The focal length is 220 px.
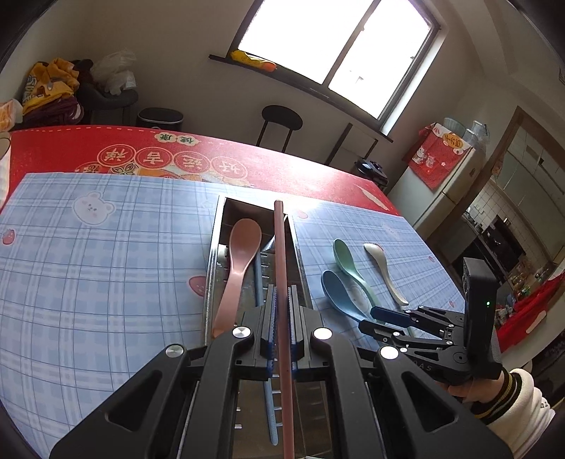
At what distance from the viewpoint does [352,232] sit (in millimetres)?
415

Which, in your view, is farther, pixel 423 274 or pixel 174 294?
pixel 423 274

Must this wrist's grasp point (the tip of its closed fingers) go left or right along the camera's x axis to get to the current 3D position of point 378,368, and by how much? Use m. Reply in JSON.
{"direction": "right", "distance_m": 0.035}

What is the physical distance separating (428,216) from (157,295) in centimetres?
196.9

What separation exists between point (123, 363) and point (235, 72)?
122.9cm

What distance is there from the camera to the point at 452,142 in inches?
51.05

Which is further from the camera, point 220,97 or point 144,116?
point 220,97

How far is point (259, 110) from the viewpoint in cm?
110.2

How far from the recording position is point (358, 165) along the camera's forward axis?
1.378 m

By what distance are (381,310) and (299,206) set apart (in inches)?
9.10

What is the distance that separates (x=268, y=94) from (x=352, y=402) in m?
1.311

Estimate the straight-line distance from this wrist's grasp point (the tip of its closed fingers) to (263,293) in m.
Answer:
0.100

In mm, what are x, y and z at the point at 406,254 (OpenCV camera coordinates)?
(305, 47, 466)

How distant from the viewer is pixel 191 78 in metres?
0.819

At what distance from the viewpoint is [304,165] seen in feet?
1.869

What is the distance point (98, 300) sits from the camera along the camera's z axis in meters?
0.135

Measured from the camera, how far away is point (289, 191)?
42.2cm

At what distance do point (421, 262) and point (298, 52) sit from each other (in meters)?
1.343

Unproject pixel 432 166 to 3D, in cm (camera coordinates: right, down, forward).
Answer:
(131.2, -59.4, 148.7)

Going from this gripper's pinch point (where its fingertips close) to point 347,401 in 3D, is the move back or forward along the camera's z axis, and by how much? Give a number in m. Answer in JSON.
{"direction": "back", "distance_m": 0.085}

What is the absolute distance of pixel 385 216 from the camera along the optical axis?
0.576 meters

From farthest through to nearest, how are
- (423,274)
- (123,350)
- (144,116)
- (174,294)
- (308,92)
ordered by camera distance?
1. (308,92)
2. (144,116)
3. (423,274)
4. (174,294)
5. (123,350)

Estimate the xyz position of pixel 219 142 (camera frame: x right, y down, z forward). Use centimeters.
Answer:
(-14.2, -21.6, 46.1)

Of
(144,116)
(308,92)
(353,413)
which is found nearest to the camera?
(353,413)

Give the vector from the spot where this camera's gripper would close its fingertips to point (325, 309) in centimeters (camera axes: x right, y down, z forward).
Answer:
(5.4, 5.4, 11.6)

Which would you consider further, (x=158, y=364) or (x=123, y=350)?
(x=123, y=350)

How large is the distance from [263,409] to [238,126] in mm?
1276
